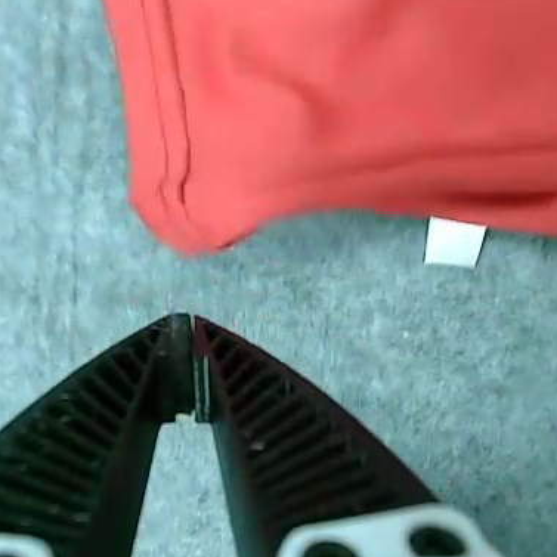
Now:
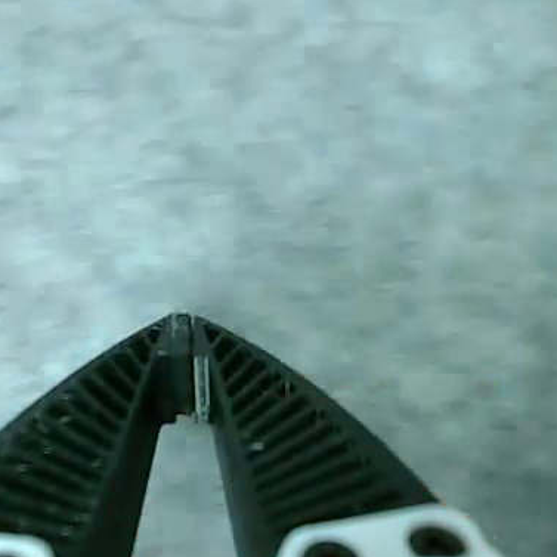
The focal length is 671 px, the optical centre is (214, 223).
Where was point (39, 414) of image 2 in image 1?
on the gripper
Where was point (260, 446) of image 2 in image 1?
on the gripper
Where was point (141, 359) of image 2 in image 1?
on the gripper
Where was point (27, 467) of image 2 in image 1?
on the gripper
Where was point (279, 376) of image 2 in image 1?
on the gripper
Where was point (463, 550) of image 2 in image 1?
on the gripper
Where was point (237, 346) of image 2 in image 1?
on the gripper
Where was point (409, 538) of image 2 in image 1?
on the gripper
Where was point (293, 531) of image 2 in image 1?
on the gripper
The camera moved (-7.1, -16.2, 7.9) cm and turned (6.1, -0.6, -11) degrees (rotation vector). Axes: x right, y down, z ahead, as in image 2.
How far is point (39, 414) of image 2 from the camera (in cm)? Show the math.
In image 1: it moves with the camera, so can't triangulate
Estimated depth ≈ 9.8 cm
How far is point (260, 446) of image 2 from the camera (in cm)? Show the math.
In image 1: it moves with the camera, so can't triangulate
Estimated depth ≈ 9.4 cm
